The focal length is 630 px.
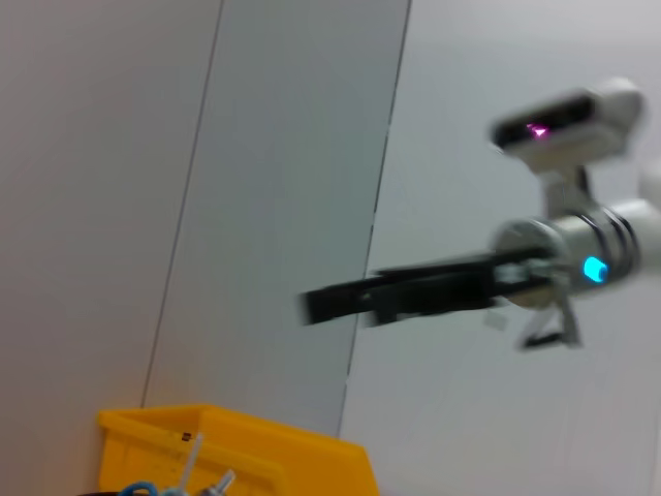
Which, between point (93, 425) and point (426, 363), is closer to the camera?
point (93, 425)

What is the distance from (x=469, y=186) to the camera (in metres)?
0.895

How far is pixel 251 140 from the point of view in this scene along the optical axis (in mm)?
670

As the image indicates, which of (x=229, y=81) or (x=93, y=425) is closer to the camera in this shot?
(x=93, y=425)

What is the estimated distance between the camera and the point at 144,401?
565mm

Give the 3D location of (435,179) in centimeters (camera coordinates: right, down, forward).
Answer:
(16.3, -10.5, 92.0)

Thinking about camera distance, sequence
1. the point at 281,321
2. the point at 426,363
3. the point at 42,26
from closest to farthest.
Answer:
1. the point at 42,26
2. the point at 281,321
3. the point at 426,363

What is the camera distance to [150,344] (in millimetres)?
565

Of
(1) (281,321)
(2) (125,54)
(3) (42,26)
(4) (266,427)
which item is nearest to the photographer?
(3) (42,26)

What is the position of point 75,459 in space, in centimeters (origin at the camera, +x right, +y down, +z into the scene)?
(-19.7, 16.6, 50.5)

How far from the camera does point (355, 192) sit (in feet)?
2.927

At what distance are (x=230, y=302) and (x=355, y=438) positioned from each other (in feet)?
1.148

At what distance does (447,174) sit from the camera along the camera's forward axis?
91.3 cm

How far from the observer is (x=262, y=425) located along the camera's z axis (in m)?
0.596

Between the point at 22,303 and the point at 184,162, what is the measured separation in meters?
0.197

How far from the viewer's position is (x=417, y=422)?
0.866 m

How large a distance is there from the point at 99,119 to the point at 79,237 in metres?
0.094

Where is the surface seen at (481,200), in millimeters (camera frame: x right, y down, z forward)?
(221, -70, 883)

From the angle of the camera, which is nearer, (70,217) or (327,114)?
(70,217)

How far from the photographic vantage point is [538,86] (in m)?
0.879

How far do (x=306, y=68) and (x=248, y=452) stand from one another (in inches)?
17.26

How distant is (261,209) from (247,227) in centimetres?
3.2

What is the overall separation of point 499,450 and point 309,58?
1.789 ft
